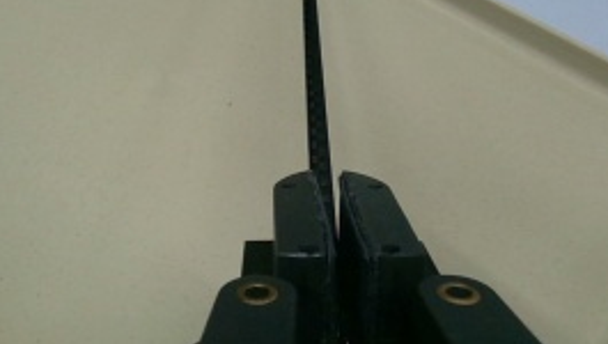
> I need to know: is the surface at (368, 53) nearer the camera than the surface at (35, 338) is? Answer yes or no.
No
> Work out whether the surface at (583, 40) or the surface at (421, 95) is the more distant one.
The surface at (583, 40)
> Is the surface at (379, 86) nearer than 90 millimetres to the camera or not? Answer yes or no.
No
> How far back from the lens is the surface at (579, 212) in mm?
182 millimetres
